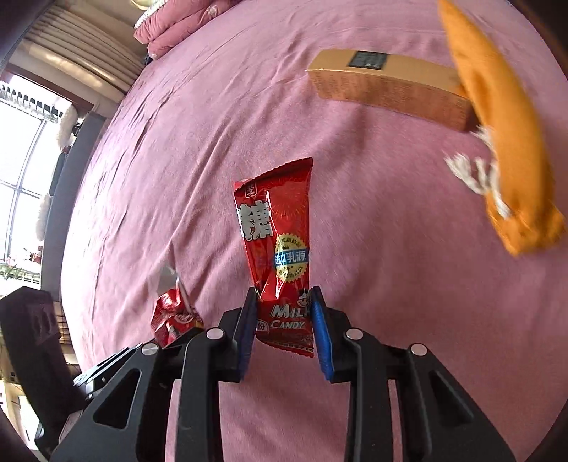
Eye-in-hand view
- What is the distance between the camera and pixel 405,264 (cm)? A rough figure will do. Reply in plain English.
- Pixel 405,264 lies at roughly 12 cm from the camera.
- If I'm looking through this camera, how far away is pixel 252,330 (cm)? A rough figure will do. Reply in plain English.
- Relative to the camera, pixel 252,330 sits at a depth of 9 cm.
- If you stretched a string from pixel 405,264 straight to pixel 203,117, how long would it be (cm)? A rough figure will do. Reply in plain English.
- The Euclidean distance from pixel 405,264 to pixel 203,117 measures 30 cm.
- How much distance separates the camera from pixel 405,280 (cm)? A rough figure will do. Reply in plain English.
- By my estimate, pixel 405,280 is 12 cm from the camera.
- Give me the range from the camera to pixel 129,232. (Unit: cm) A rough figure will do. Reply in plain English.
- From the lens, pixel 129,232 is about 29 cm away.
- i need the depth for pixel 200,295
(Unit: cm) A rough figure will do. Reply in plain English.
- In this image, the depth of pixel 200,295 is roughly 19 cm.
- What's the camera depth reading for pixel 203,117 (cm)? A rough figure will do. Reply in plain English.
- Relative to the camera, pixel 203,117 sits at a depth of 26 cm.
